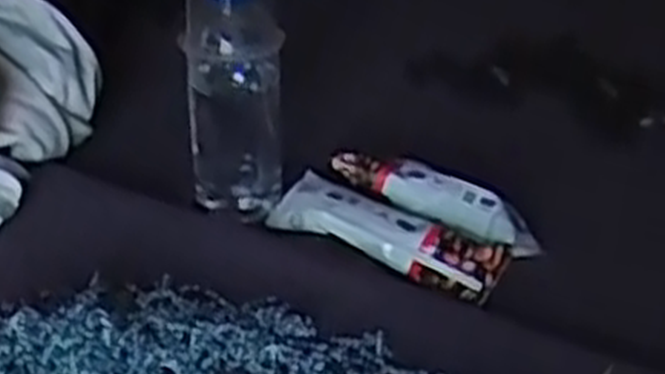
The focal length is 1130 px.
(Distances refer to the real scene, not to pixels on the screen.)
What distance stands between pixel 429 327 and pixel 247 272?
121 mm

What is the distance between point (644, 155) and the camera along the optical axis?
34.19 inches

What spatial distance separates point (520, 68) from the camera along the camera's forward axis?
0.88 meters

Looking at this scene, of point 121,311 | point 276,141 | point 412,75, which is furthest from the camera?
point 412,75

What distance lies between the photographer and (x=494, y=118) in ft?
2.98

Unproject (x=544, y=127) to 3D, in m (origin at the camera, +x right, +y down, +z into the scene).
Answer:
(0.165, -0.046, 0.886)

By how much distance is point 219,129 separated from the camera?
0.76 metres

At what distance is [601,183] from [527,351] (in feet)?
1.05

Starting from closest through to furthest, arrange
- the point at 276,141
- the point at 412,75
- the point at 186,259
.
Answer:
the point at 186,259 < the point at 276,141 < the point at 412,75

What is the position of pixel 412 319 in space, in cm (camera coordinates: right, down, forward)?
(4.5, 7.4, 63.4)

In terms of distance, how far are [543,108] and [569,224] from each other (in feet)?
0.44

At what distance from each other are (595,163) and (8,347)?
500mm

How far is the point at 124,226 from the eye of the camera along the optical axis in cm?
69.9

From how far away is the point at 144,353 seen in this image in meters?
0.59

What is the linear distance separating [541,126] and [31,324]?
453 millimetres

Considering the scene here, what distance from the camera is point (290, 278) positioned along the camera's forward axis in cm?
67.4

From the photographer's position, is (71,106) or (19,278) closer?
(19,278)

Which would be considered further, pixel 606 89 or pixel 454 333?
pixel 606 89

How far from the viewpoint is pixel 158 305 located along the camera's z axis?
2.057 feet

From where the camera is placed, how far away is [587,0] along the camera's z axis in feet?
4.36

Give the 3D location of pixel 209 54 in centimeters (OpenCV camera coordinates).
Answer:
(-7.4, -8.0, 68.1)

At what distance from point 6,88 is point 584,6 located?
79.5 centimetres

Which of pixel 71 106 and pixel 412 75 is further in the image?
pixel 412 75
